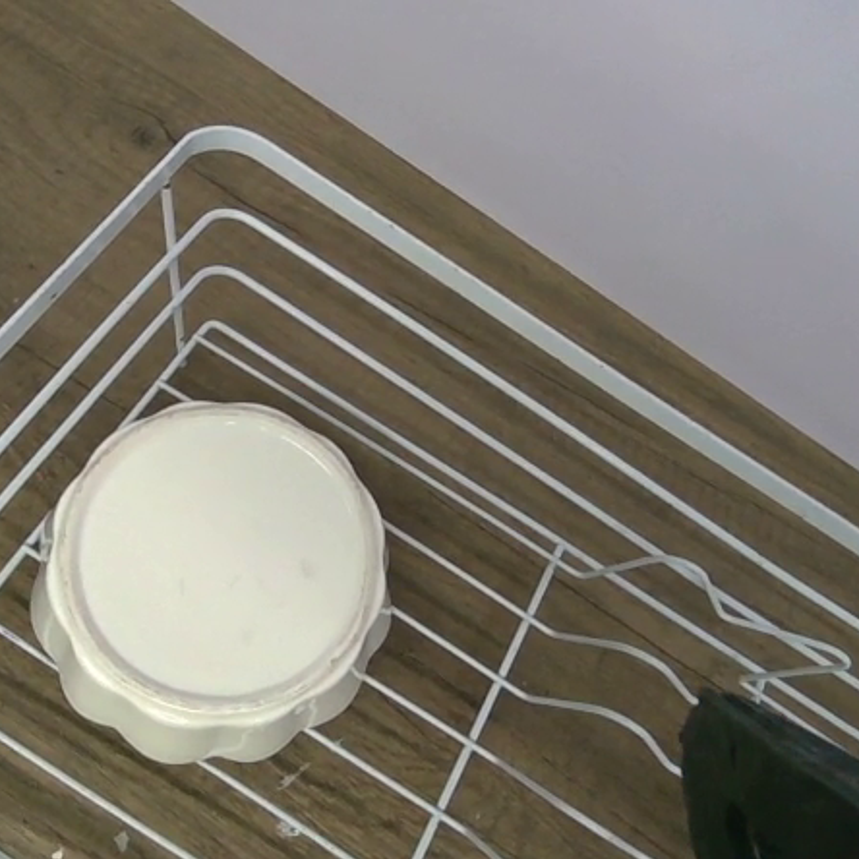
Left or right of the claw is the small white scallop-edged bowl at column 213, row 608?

Left.

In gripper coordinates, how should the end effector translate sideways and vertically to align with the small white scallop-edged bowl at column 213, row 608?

40 mm to the left, then 83 mm down.

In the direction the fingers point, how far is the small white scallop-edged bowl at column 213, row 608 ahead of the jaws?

About 141 mm.

